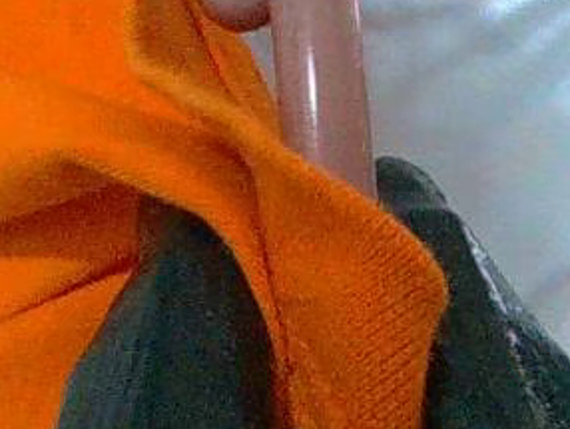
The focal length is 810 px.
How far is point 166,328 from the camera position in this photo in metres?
0.06

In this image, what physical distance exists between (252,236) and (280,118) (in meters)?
0.01

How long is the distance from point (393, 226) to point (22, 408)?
61mm

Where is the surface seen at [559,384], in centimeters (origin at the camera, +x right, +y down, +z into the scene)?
(2.0, 1.3, 6.1)

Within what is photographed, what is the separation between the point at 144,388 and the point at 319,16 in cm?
3.4

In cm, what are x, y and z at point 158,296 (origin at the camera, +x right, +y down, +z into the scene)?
(-1.0, 0.7, 6.6)

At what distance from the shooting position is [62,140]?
88 millimetres

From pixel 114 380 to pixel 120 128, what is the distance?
3.2 centimetres

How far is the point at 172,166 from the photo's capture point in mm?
78

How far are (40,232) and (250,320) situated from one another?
4.8cm

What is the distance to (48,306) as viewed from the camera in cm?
10.2

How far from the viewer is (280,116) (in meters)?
0.07

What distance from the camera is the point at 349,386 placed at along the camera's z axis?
6.3cm

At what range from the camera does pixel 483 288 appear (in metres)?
0.07

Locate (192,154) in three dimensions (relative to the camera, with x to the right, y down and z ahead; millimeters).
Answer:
(-9, -6, 79)

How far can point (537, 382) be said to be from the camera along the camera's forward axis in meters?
0.06

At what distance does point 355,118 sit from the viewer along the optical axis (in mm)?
70

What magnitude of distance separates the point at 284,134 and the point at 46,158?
32mm
